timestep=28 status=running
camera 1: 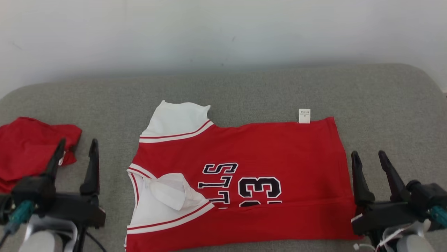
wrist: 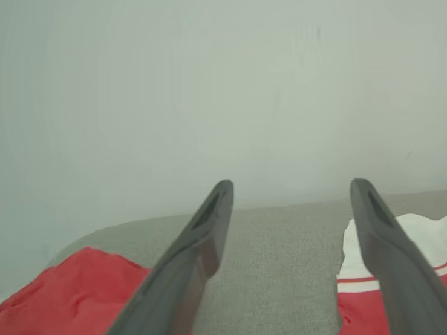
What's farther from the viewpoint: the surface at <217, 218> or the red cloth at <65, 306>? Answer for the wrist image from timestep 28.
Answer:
My answer is the red cloth at <65, 306>.
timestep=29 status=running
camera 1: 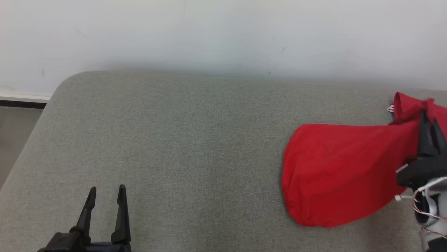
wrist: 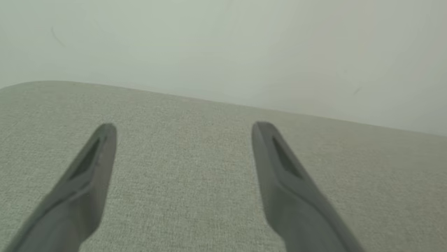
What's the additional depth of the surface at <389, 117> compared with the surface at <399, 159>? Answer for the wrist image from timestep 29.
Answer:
That's about 27.5cm.
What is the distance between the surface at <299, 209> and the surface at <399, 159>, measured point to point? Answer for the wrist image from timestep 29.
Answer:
Best guess: 39.2cm.
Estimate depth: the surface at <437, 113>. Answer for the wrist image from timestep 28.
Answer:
It's about 49.5cm away.
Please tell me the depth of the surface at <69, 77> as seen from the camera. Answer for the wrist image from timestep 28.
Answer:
Estimated at 55.8cm.
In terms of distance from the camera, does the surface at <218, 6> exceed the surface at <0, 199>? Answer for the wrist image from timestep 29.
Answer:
Yes.
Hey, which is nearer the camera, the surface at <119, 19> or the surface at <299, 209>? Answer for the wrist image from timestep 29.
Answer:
The surface at <299, 209> is nearer the lens.
